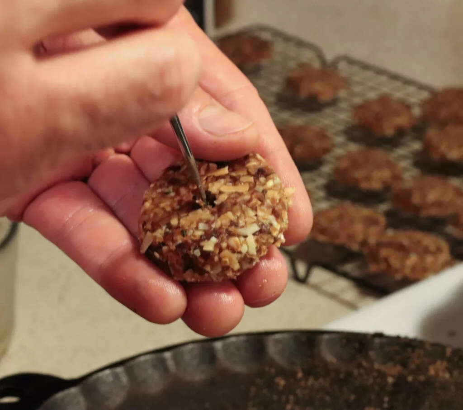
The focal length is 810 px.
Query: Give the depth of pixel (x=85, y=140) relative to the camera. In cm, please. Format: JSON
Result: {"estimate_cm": 17.5}
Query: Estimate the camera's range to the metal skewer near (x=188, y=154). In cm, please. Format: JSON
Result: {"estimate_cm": 25.0}
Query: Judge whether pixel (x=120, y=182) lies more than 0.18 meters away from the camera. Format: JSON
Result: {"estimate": true}
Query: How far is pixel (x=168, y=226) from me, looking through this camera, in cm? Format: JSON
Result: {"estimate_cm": 25.6}
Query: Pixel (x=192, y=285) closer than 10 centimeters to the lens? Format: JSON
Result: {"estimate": false}
